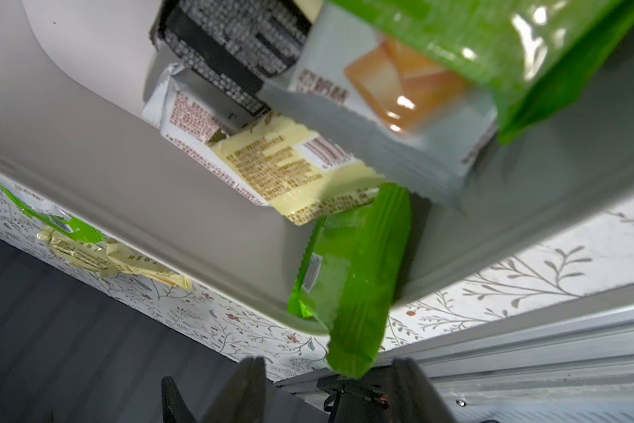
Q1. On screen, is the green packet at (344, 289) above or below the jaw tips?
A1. In the image, the green packet at (344, 289) is above the jaw tips.

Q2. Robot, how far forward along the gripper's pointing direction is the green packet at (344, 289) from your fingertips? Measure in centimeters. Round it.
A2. The green packet at (344, 289): 2 centimeters.

